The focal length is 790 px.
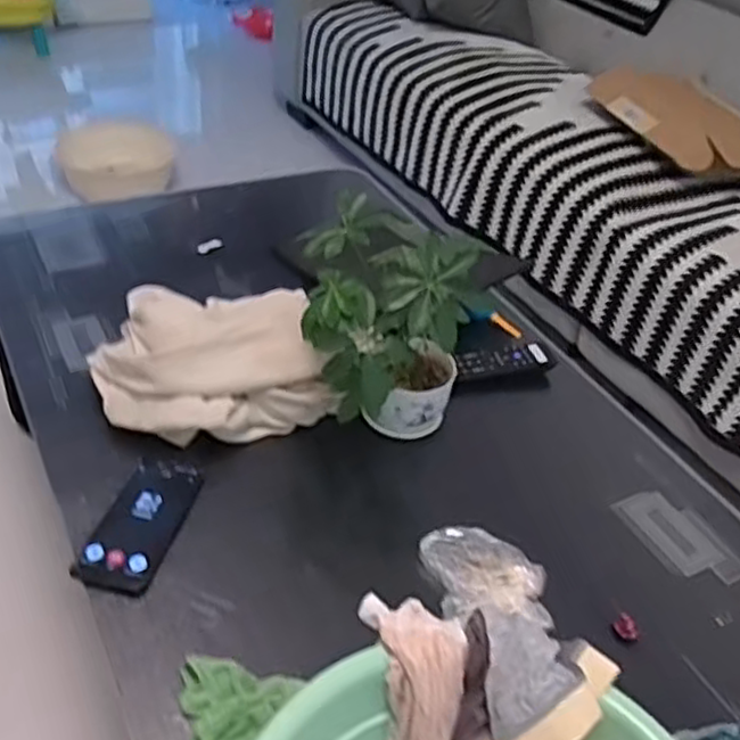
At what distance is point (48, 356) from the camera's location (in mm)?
1006

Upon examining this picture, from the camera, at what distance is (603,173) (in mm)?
1656

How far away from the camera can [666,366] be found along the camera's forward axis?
1549mm

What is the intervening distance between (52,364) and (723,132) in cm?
154.4

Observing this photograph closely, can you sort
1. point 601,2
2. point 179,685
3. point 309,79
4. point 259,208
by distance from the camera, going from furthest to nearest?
point 309,79 > point 601,2 > point 259,208 > point 179,685

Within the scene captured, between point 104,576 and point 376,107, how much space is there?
68.53 inches

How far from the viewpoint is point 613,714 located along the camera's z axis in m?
0.60

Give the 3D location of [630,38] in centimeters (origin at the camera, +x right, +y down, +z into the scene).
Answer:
(68.6, -87.5, 208.7)

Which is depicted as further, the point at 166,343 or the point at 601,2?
the point at 601,2

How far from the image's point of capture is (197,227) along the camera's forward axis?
4.153 feet

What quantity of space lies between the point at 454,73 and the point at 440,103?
8.8cm

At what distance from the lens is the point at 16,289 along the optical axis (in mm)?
1098

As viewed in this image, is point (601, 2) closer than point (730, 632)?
No

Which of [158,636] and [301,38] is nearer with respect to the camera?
[158,636]

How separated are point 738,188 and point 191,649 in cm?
148.8

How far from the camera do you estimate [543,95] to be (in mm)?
1899

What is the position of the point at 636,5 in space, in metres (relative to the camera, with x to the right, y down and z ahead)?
(0.699, -0.956, 2.073)

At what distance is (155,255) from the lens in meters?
1.20

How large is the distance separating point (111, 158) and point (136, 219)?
41.85 inches

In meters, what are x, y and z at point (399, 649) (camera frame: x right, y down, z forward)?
(0.022, 0.210, 0.596)

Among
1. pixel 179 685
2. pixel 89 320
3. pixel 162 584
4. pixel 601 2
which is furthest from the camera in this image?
pixel 601 2

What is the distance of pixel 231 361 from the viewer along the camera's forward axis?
3.001ft

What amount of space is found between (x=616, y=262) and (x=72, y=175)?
152.0cm
